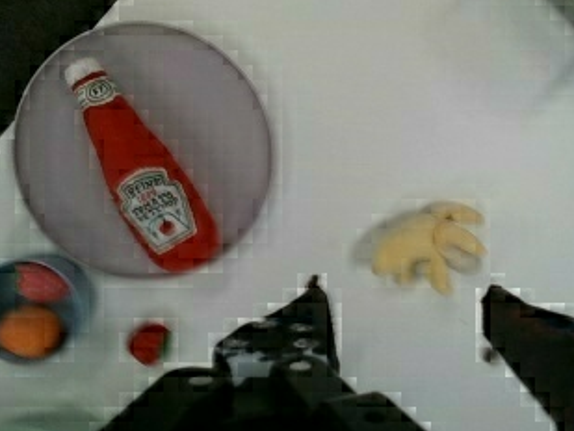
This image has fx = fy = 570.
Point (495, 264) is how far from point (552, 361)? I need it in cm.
46.3 centimeters
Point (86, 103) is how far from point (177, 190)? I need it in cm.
11.8 centimeters
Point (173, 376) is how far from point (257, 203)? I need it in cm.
47.7 centimeters
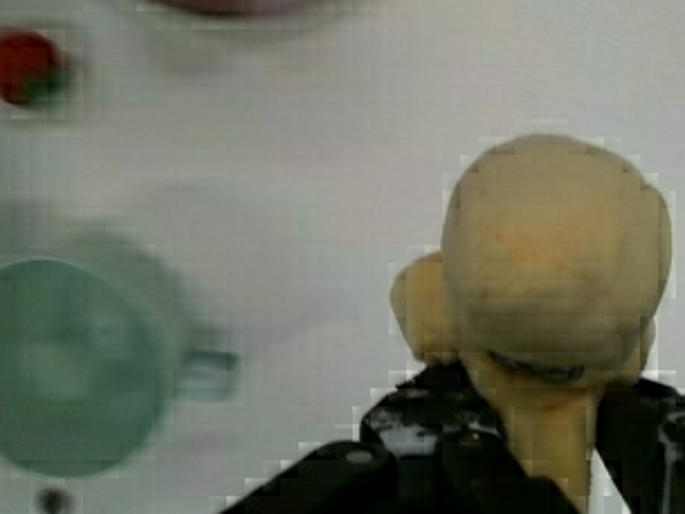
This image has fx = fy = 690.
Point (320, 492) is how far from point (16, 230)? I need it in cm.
41.6 centimeters
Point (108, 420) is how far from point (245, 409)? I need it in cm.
8.3 centimeters
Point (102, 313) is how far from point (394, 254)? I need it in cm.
18.6 centimeters
